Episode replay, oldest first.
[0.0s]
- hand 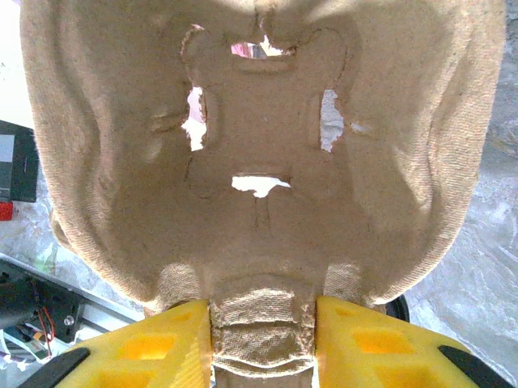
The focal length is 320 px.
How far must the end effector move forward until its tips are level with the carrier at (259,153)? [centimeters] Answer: approximately 3.3 cm
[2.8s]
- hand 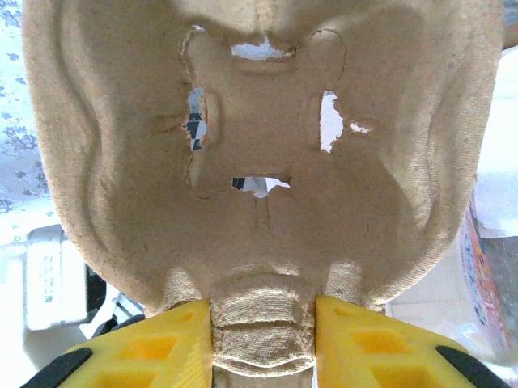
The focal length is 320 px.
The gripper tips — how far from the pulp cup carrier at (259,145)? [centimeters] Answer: approximately 5.3 cm
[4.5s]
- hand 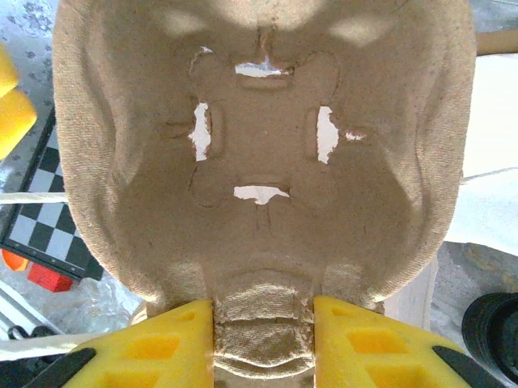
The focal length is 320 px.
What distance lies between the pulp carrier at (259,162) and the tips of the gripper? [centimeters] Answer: approximately 4.8 cm
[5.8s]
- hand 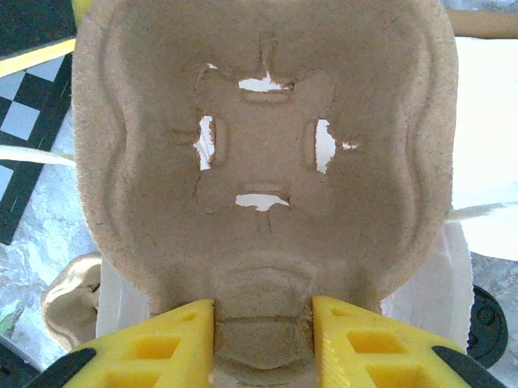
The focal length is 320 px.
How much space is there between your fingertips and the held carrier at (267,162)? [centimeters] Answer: approximately 4.8 cm
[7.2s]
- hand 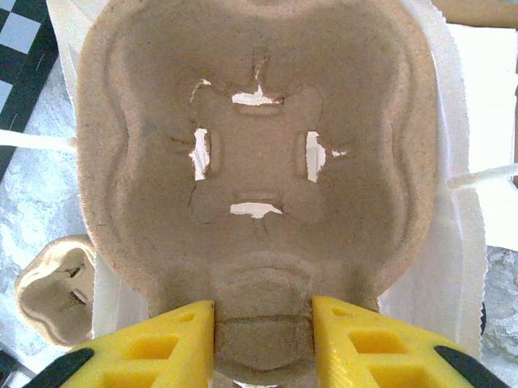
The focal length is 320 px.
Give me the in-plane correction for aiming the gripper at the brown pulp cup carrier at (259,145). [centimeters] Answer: left by 0.1 cm / up by 4.0 cm
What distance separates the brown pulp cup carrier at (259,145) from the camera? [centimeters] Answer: approximately 11.2 cm
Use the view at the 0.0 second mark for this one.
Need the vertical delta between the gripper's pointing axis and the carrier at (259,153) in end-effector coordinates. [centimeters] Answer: up by 3.9 cm
